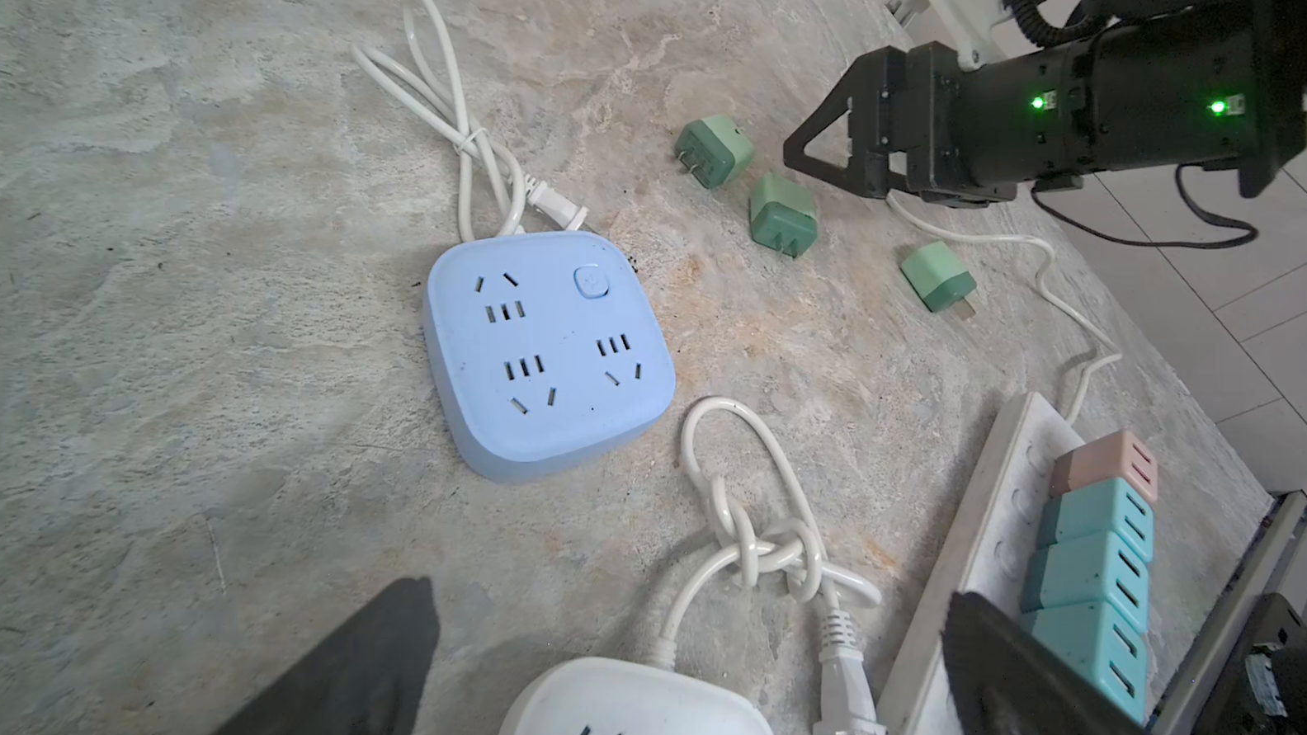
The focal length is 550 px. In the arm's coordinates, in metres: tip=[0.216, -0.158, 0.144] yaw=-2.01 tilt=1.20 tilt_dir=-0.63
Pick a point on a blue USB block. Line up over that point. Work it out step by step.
Blue USB block: at (539, 324)
Where the gripper would land: (527, 689)
Gap right in the picture: about -0.018 m, after correcting for the viewing angle (in raw pixels, the point is right of the landing spot)
Gap up in the picture: about 0.121 m
Picture right, in the arm's axes = (cos(yaw), sin(yaw)) = (cos(-2.01), sin(-2.01)) = (-0.425, -0.905)
Picture up, in the arm's axes = (-sin(yaw), cos(yaw)) = (0.905, -0.425)
Move = gap right * picture right + gap up * picture up = -0.018 * (-0.425, -0.905) + 0.121 * (0.905, -0.425) = (0.117, -0.035) m
Goal = tip + move = (0.216, -0.158) + (0.117, -0.035) = (0.333, -0.193) m
Distance to move = sqrt(0.117^2 + (-0.035)^2) = 0.122 m
Lined up before moving (within 0.02 m)? 0.122 >= 0.02, so no
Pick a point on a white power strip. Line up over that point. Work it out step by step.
White power strip: at (984, 554)
Where the gripper would land: (527, 689)
Gap right in the picture: about 0.226 m
Gap up in the picture: about 0.060 m
Picture right, in the arm's axes = (cos(yaw), sin(yaw)) = (cos(-2.01), sin(-2.01)) = (-0.425, -0.905)
Picture up, in the arm's axes = (-sin(yaw), cos(yaw)) = (0.905, -0.425)
Move = gap right * picture right + gap up * picture up = 0.226 * (-0.425, -0.905) + 0.060 * (0.905, -0.425) = (-0.042, -0.230) m
Goal = tip + move = (0.216, -0.158) + (-0.042, -0.230) = (0.174, -0.388) m
Distance to move = sqrt((-0.042)^2 + (-0.230)^2) = 0.234 m
Lined up before moving (within 0.02 m)? 0.234 >= 0.02, so no
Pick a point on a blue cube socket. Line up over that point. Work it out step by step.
Blue cube socket: at (1089, 568)
Where the gripper would land: (527, 689)
Gap right in the picture: about 0.246 m
Gap up in the picture: about 0.047 m
Picture right, in the arm's axes = (cos(yaw), sin(yaw)) = (cos(-2.01), sin(-2.01)) = (-0.425, -0.905)
Picture up, in the arm's axes = (-sin(yaw), cos(yaw)) = (0.905, -0.425)
Move = gap right * picture right + gap up * picture up = 0.246 * (-0.425, -0.905) + 0.047 * (0.905, -0.425) = (-0.062, -0.243) m
Goal = tip + move = (0.216, -0.158) + (-0.062, -0.243) = (0.154, -0.401) m
Distance to move = sqrt((-0.062)^2 + (-0.243)^2) = 0.251 m
Lined up before moving (within 0.02 m)? 0.251 >= 0.02, so no
